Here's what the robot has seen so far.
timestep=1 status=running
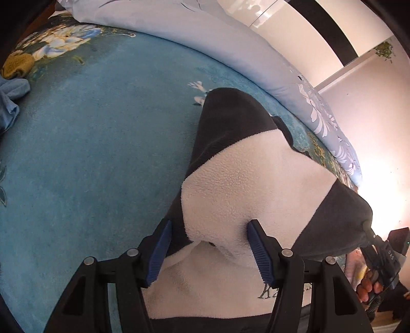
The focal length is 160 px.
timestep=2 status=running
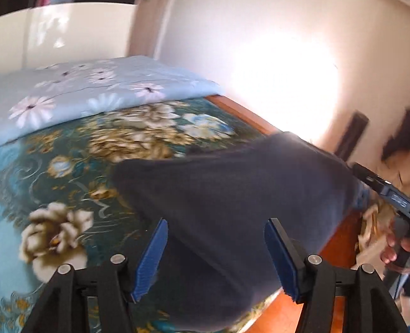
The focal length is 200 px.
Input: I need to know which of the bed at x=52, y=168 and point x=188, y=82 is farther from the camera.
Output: point x=188, y=82
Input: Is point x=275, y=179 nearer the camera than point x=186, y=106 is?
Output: yes
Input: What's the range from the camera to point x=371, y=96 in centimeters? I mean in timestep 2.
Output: roughly 109.1 centimetres
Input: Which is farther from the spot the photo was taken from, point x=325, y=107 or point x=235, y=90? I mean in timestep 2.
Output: point x=235, y=90
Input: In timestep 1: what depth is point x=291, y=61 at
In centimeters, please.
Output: roughly 115.4 centimetres
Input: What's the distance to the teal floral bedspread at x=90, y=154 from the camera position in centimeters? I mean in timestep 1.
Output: roughly 13.4 centimetres
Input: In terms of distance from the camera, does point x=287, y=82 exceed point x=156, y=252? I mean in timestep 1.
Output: yes
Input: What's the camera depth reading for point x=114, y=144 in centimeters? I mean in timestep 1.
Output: roughly 15.1 centimetres
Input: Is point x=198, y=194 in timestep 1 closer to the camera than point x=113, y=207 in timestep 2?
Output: yes
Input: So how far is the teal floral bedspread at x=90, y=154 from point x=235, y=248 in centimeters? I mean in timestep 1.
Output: roughly 17.2 centimetres
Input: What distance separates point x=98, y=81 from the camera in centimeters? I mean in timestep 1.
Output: roughly 16.0 centimetres
